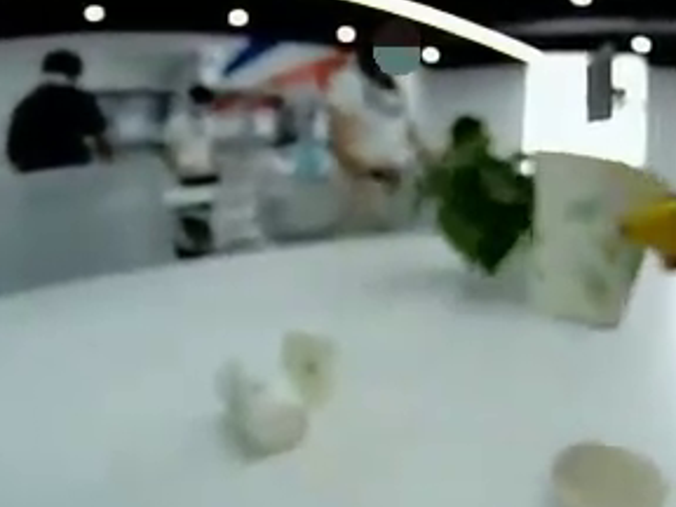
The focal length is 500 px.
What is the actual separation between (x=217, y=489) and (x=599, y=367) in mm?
527

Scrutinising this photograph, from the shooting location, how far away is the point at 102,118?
89.36 inches

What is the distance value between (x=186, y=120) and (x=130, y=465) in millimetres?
4529

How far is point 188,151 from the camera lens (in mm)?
4456

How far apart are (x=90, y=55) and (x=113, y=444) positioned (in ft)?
16.857

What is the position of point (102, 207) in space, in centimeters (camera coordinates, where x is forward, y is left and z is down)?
(107.3, 54.0, -12.4)

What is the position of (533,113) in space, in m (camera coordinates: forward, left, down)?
(5.966, -2.492, -1.874)

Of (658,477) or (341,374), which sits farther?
(341,374)

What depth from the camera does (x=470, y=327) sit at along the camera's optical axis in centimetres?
75.3

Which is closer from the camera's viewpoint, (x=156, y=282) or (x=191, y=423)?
(x=191, y=423)

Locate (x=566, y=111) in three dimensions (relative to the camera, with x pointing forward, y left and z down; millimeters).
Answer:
(5617, -2803, -1859)

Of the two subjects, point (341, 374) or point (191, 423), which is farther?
point (341, 374)

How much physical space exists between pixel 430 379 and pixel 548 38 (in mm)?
6277

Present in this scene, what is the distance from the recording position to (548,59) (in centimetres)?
571.0

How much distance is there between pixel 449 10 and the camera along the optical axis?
5.196m

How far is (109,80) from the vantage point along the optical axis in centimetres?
458.0

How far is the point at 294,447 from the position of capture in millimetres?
422

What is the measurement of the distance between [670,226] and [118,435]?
1.544 ft

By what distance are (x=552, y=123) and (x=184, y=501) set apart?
21.024 feet

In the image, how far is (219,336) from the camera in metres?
0.692

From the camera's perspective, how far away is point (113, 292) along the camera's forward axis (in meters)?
0.919

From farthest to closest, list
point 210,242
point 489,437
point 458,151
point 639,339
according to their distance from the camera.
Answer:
1. point 210,242
2. point 458,151
3. point 639,339
4. point 489,437

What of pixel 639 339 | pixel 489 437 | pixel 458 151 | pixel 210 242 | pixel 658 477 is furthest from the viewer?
pixel 210 242
